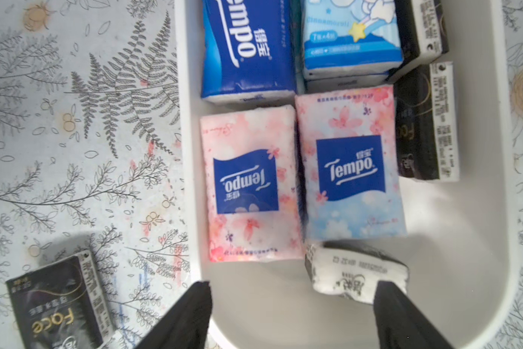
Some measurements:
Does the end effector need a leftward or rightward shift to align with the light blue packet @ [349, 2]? right
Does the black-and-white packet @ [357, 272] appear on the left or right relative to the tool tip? right
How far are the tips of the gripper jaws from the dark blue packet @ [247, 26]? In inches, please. approx. 4.6 inches
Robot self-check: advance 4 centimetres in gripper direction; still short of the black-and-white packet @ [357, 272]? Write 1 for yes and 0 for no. 0
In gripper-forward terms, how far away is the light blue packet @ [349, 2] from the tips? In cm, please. approx. 8.3 centimetres
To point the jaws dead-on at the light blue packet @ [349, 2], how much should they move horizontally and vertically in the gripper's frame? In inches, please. right: 1.1 inches, up: 3.7 inches
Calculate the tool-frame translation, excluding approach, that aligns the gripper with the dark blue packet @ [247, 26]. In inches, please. left: 1.0 inches, up: 3.3 inches
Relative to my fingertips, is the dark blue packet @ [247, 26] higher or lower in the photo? higher
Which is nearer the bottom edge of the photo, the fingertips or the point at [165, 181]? the fingertips
